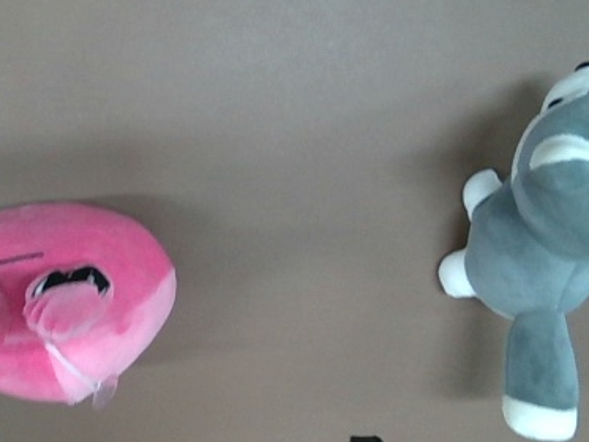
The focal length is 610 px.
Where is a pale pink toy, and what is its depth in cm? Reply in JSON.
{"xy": [40, 302], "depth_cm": 34.3}
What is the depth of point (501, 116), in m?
0.511
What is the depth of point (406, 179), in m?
0.522
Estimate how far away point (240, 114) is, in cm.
50.8
